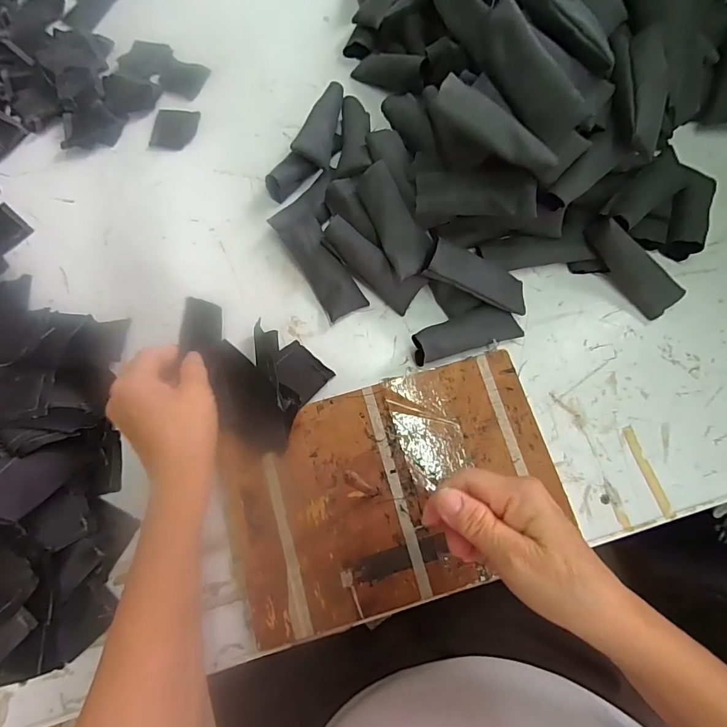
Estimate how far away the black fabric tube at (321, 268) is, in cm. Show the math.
Opposite edges: (294, 221), (350, 313)
Physical size ≈ 10.7 cm
Size in the image = √((350 - 294)² + (313 - 221)²) = 108 px
Focal length ≈ 410 px
Depth = focal length × physical size / size in the image = 410 × 10.7 / 108 = 40.6 cm
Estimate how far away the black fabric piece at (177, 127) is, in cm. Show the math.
Opposite edges: (152, 130), (197, 130)
Physical size ≈ 5.2 cm
Size in the image = 197 - 152 = 45 px
Depth = focal length × physical size / size in the image = 410 × 5.2 / 45 = 47.4 cm
